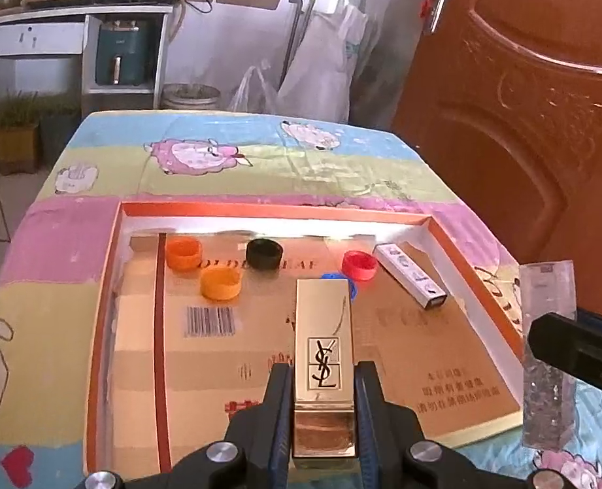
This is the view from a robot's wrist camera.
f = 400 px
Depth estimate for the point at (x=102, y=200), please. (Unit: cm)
36.2 centimetres.

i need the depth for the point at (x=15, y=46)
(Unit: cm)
115.9 centimetres.

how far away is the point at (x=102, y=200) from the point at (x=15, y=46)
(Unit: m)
1.460 metres.

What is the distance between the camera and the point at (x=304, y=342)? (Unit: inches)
4.7 inches.

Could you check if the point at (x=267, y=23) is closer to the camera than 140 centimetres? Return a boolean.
False

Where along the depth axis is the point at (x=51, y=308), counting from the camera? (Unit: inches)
9.6 inches.

